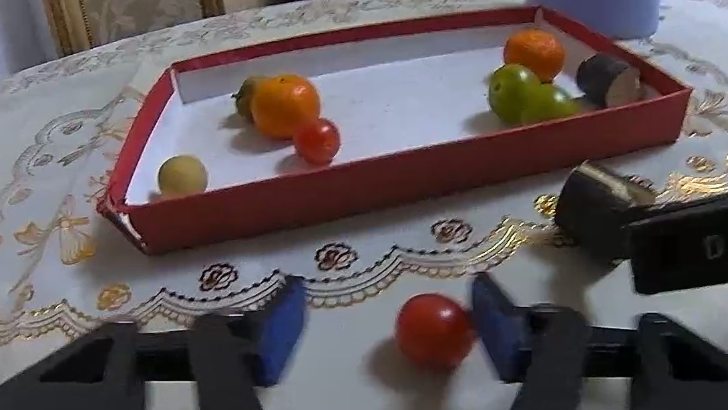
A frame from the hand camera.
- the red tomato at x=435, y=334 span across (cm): 2.7
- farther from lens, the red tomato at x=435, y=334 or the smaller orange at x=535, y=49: smaller orange
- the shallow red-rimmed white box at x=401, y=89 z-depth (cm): 36.4
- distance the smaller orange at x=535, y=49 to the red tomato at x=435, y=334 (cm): 24.8
